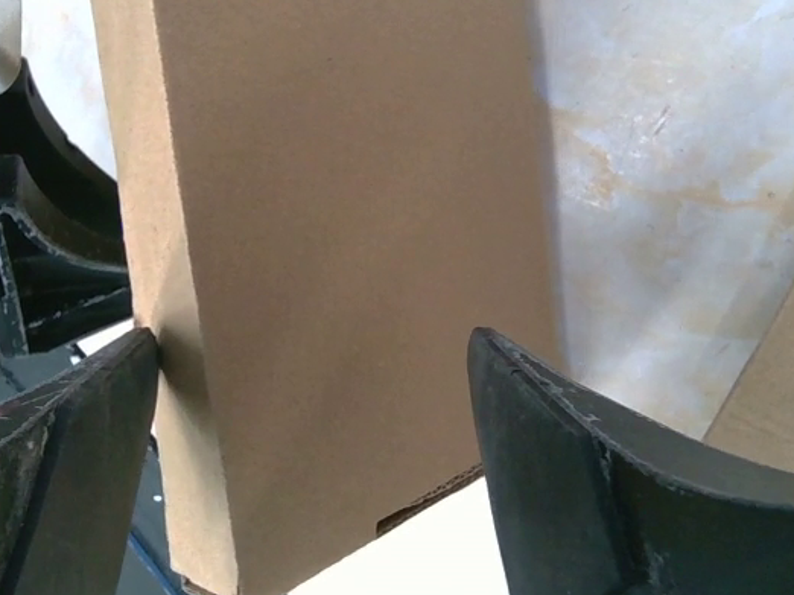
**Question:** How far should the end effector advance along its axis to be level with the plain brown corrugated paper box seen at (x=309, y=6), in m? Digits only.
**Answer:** 0.06

